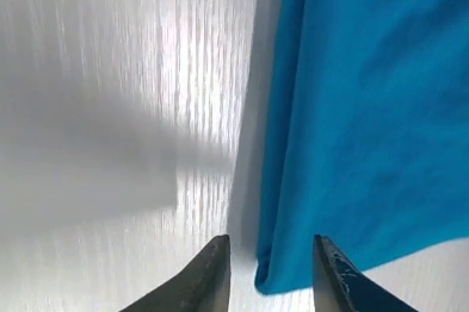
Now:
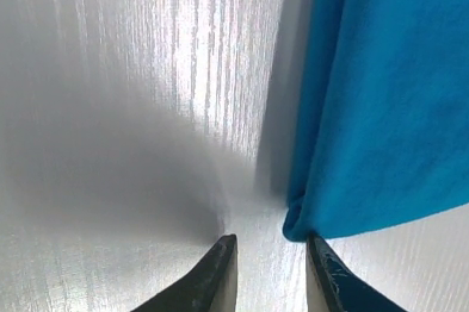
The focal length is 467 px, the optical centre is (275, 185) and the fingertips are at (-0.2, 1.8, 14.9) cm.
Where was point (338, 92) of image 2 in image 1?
[295, 172]
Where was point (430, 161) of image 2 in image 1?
[375, 222]
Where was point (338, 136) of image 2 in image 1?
[295, 208]
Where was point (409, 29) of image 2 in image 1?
[348, 121]
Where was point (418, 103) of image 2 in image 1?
[360, 177]
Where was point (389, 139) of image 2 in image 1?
[338, 208]
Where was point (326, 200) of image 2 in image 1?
[290, 259]
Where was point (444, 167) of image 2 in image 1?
[388, 226]
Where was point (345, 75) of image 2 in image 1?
[300, 159]
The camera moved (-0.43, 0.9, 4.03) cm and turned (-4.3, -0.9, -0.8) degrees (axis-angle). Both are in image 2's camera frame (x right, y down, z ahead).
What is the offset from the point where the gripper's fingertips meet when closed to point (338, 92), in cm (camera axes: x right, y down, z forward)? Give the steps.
Same point in image 1: (295, 172)
Lens distortion: small
With the camera's turn undone = (295, 172) rotated by (4.3, 0.9, 0.8) degrees = (303, 137)
Shift in y = 137 - 92 = 45 px
Pixels from centre = 137 - 185 = -48 px
Depth = (focal length * move down - pixels from centre * move ahead) / shift = (467 * 0.9 - (-48) * 4.03) / 45 = (420.3 - (-193.44)) / 45 = 613.74 / 45 = 13.6 cm
Right of the camera = (x - centre x) * depth / focal length = (338 - 275) * 13.6 / 467 = 1.8 cm
Down from the camera = (y - centre y) * depth / focal length = (92 - 185) * 13.6 / 467 = -2.7 cm
From the fingertips = (right, down, depth) - fingertips = (1.8, -2.7, 13.6) - (-0.2, 1.8, 14.9) = (2.0, -4.5, -1.3) cm
Between the fingers? no
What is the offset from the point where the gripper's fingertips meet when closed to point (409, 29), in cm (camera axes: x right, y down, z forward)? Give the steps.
Same point in image 1: (348, 121)
Lens distortion: small
With the camera's turn undone = (348, 121) rotated by (4.3, 0.9, 0.8) degrees = (358, 86)
Shift in y = 86 - 29 = 57 px
Pixels from centre = 86 - 185 = -99 px
Depth = (focal length * move down - pixels from centre * move ahead) / shift = (467 * 0.9 - (-99) * 4.03) / 57 = (420.3 - (-398.97)) / 57 = 819.27 / 57 = 14.4 cm
Right of the camera = (x - centre x) * depth / focal length = (409 - 275) * 14.4 / 467 = 4.1 cm
Down from the camera = (y - centre y) * depth / focal length = (29 - 185) * 14.4 / 467 = -4.8 cm
From the fingertips = (right, down, depth) - fingertips = (4.1, -4.8, 14.4) - (-0.2, 1.8, 14.9) = (4.3, -6.6, -0.5) cm
Between the fingers? no
